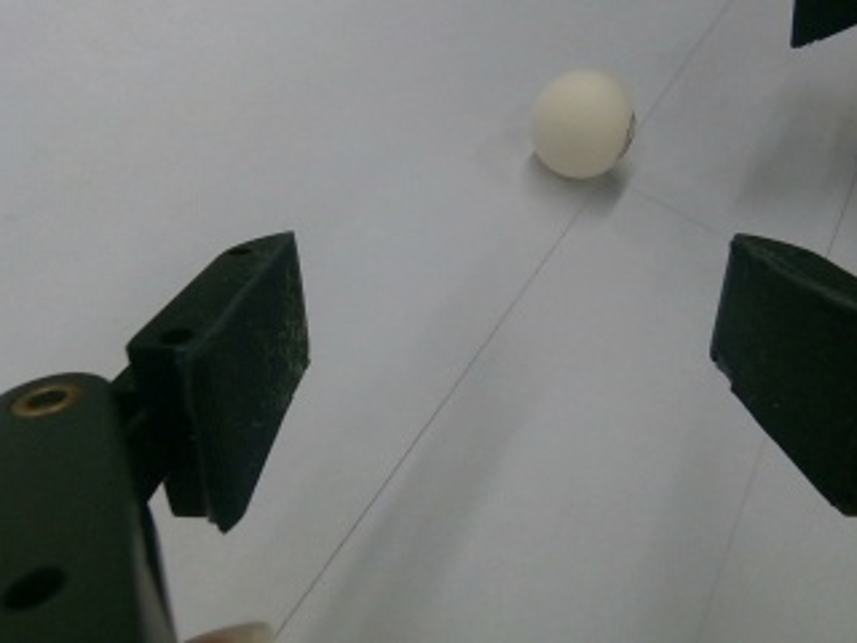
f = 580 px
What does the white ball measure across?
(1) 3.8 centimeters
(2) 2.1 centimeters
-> (1)
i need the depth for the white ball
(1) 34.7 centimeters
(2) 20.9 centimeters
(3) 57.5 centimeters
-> (2)
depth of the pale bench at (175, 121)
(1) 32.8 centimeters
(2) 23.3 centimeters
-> (2)
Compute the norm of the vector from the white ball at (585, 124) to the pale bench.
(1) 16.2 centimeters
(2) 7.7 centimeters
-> (1)
